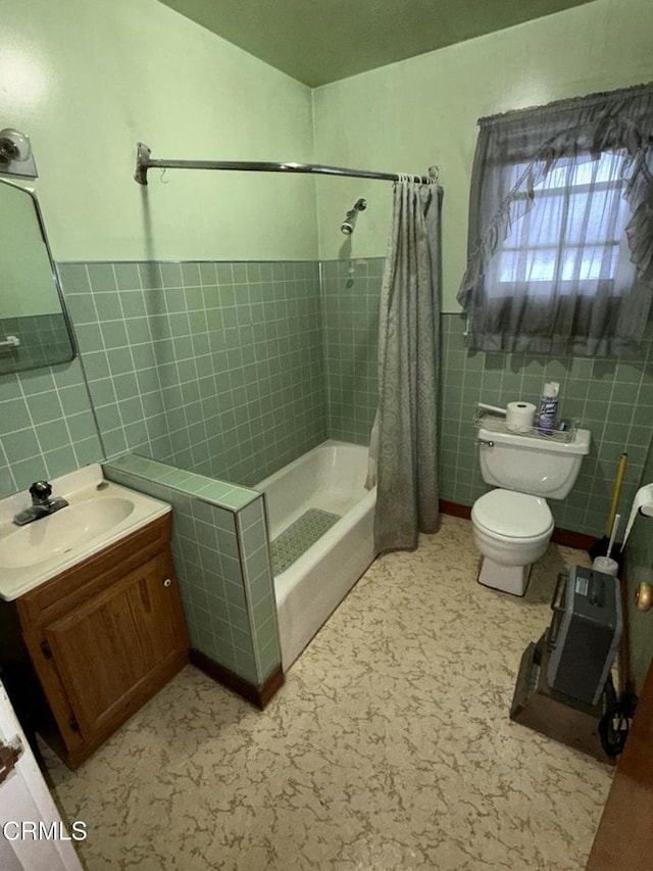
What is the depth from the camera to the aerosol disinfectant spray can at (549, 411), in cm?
200.4
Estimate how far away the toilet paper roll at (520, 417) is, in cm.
204.9
